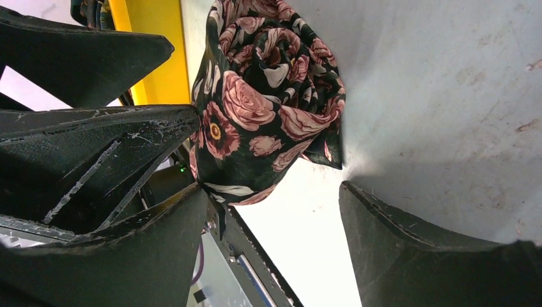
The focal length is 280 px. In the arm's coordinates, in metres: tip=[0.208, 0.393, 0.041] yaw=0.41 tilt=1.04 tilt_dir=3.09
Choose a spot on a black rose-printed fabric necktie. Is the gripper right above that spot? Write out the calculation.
Black rose-printed fabric necktie: at (249, 159)
Where the gripper would land: (318, 168)
Offset right in the image ≈ 0.018 m, after correcting for the viewing angle (in raw pixels, the point is left of the landing spot)
Offset up in the image ≈ 0.031 m
Image right, in the arm's axes = (cos(yaw), sin(yaw)) = (cos(0.41), sin(0.41)) = (0.917, 0.399)
Image up, in the arm's axes = (-sin(yaw), cos(yaw)) = (-0.399, 0.917)
Move = offset right × image right + offset up × image up = 0.018 × (0.917, 0.399) + 0.031 × (-0.399, 0.917) = (0.004, 0.036) m
Target = tip + move = (0.208, 0.393) + (0.004, 0.036) = (0.212, 0.429) m
Length of the move = √(0.004² + 0.036²) = 0.036 m
Lined up (within 0.02 m)? 0.036 ≥ 0.02, so no
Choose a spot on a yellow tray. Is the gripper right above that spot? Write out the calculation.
Yellow tray: at (142, 16)
Where the gripper would land: (318, 168)
Offset right in the image ≈ -0.189 m
Offset up in the image ≈ 0.081 m
Image right, in the arm's axes = (cos(yaw), sin(yaw)) = (cos(0.41), sin(0.41)) = (0.917, 0.399)
Image up, in the arm's axes = (-sin(yaw), cos(yaw)) = (-0.399, 0.917)
Move = offset right × image right + offset up × image up = -0.189 × (0.917, 0.399) + 0.081 × (-0.399, 0.917) = (-0.206, -0.001) m
Target = tip + move = (0.208, 0.393) + (-0.206, -0.001) = (0.002, 0.392) m
Length of the move = √((-0.206)² + (-0.001)²) = 0.206 m
Lined up (within 0.02 m)? 0.206 ≥ 0.02, so no
